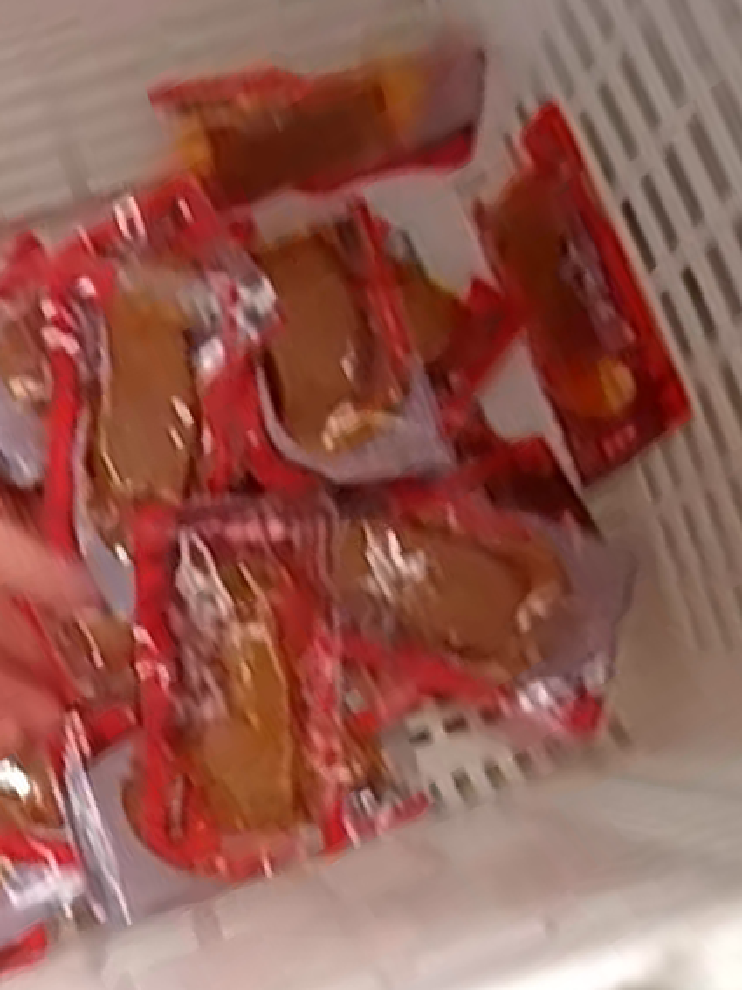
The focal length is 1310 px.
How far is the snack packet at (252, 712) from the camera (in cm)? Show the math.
Edge pixels: (249, 497), (235, 882)
Physical size ~ 12.5 cm
Apparent size = sqrt((249 - 235)**2 + (882 - 497)**2) = 385 px
Distance from the camera = focal length * physical size / apparent size = 1310 * 12.5 / 385 = 42.5 cm
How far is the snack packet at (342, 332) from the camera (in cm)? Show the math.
Edge pixels: (353, 212), (353, 485)
Physical size ~ 9.3 cm
Apparent size = 485 - 212 = 273 px
Distance from the camera = focal length * physical size / apparent size = 1310 * 9.3 / 273 = 44.6 cm
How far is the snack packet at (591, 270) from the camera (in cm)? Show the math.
Edge pixels: (523, 127), (658, 440)
Physical size ~ 11.4 cm
Apparent size = sqrt((658 - 523)**2 + (440 - 127)**2) = 341 px
Distance from the camera = focal length * physical size / apparent size = 1310 * 11.4 / 341 = 43.8 cm
